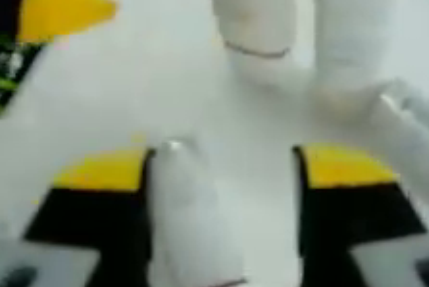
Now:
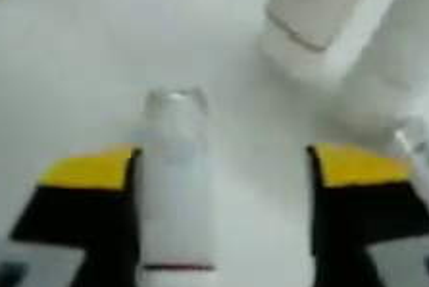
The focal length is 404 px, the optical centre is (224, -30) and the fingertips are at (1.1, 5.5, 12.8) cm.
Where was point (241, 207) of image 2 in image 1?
[250, 218]
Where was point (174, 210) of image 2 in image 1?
[193, 243]
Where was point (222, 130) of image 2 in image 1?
[223, 156]
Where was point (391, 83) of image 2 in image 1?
[347, 64]
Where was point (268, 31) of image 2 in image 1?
[233, 55]
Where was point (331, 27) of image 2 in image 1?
[283, 31]
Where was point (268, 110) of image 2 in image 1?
[259, 123]
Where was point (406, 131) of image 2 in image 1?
[389, 93]
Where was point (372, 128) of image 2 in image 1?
[352, 108]
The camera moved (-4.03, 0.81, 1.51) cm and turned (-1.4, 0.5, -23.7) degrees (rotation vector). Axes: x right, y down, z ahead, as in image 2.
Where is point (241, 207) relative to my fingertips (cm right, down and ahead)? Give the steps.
Match in image 1: (250, 218)
Lens distortion: too large to triangulate
Depth by eye ≈ 16.3 cm
Right of the camera ≈ 0.8 cm
Down from the camera ≈ 11.0 cm
From the fingertips = (right, down, depth) - fingertips = (0.8, 11.0, 16.3) - (1.1, 5.5, 12.8) = (-0.3, 5.5, 3.5) cm
Is that point where the fingertips would close? no
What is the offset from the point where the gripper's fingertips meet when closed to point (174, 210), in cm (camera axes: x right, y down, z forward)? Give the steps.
Match in image 1: (193, 243)
Lens distortion: too large to triangulate
Depth by eye ≈ 13.4 cm
Right of the camera ≈ -1.9 cm
Down from the camera ≈ 9.2 cm
From the fingertips = (right, down, depth) - fingertips = (-1.9, 9.2, 13.4) - (1.1, 5.5, 12.8) = (-3.0, 3.7, 0.6) cm
Is that point where the fingertips would close? no
